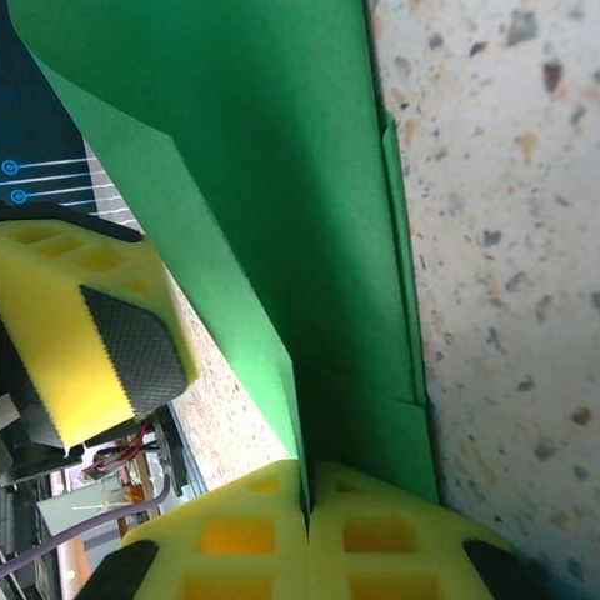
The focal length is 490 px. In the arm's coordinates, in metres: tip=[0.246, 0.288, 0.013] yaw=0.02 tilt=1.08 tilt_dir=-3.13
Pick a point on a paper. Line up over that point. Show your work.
Paper: pixel (278, 188)
Where the gripper would land: (352, 469)
Error right in the picture ≈ -0.011 m
Error up in the picture ≈ 0.054 m
Picture right, in the arm's axes = (cos(yaw), sin(yaw)) = (cos(0.02), sin(0.02)) = (1.000, 0.020)
Picture up, in the arm's axes = (-sin(yaw), cos(yaw)) = (-0.020, 1.000)
Move = error right · picture right + error up · picture up = -0.011 · (1.000, 0.020) + 0.054 · (-0.020, 1.000) = (-0.012, 0.054) m
New position = tip + move = (0.246, 0.288) + (-0.012, 0.054) = (0.234, 0.342) m
Distance to move = √((-0.012)² + 0.054²) = 0.055 m
Lined up already (within 0.02 m)? 0.055 ≥ 0.02, so no
